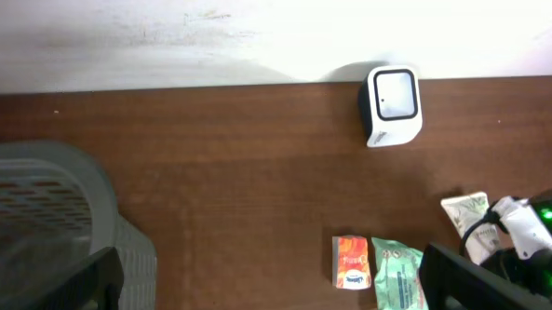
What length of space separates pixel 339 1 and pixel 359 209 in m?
0.33

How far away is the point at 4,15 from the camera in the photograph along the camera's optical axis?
0.40 metres

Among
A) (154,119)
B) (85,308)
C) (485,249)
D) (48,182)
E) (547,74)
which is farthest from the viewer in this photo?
(547,74)

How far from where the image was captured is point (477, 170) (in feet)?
1.84

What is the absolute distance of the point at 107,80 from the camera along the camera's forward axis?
0.55 meters

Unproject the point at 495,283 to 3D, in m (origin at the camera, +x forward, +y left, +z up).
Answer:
(0.068, -0.049, -0.029)

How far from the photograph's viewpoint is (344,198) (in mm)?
527

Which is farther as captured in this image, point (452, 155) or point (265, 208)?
point (452, 155)

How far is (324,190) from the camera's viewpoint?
0.53 meters

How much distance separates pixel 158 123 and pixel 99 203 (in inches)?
14.16

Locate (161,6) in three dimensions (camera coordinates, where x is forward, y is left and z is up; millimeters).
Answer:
(406, 155, 201)

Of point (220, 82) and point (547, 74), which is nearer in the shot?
point (220, 82)

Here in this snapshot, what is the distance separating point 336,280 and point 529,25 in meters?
0.52

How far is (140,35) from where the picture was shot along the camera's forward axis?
45.2cm

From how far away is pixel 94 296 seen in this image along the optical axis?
3.16 inches

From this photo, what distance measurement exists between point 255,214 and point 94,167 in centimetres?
31.1

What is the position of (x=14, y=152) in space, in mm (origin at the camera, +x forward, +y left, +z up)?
(231, 203, 2)

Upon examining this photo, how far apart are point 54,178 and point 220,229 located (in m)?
0.28

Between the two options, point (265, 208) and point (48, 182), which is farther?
point (265, 208)

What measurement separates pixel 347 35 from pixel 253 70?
0.574 feet

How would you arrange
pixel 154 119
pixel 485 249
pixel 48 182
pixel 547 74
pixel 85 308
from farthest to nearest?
1. pixel 547 74
2. pixel 154 119
3. pixel 485 249
4. pixel 48 182
5. pixel 85 308

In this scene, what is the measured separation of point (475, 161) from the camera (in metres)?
0.57

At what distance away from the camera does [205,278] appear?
46.8 cm
